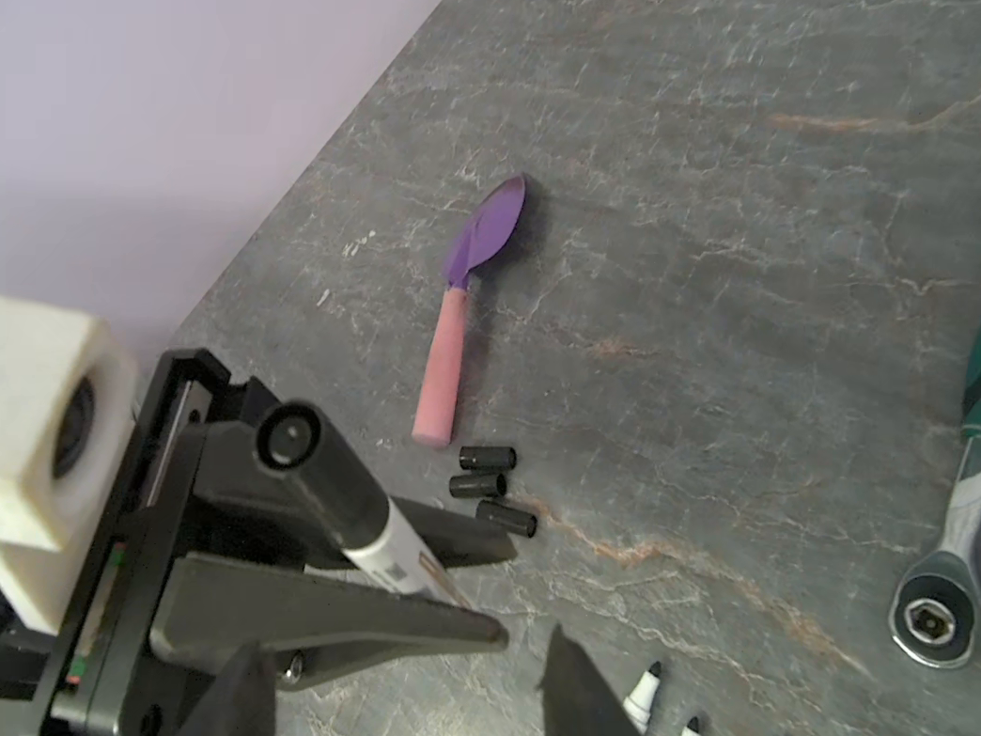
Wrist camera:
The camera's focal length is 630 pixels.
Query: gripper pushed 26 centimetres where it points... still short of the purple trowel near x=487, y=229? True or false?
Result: true
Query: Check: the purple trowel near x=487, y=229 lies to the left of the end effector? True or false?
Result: false
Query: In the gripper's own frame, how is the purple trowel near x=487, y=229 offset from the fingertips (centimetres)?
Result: The TCP reaches the purple trowel near x=487, y=229 after a tool-frame translation of 5.9 centimetres to the right, 6.0 centimetres down and 37.4 centimetres forward.
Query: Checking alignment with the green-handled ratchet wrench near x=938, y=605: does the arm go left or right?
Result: From what I can see, right.
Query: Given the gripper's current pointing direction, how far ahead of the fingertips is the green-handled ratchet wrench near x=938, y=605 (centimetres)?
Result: Something like 9.7 centimetres.
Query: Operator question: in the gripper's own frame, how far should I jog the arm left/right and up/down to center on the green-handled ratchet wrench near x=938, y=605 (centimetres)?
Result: Go 18.9 centimetres to the right and 9.6 centimetres down.
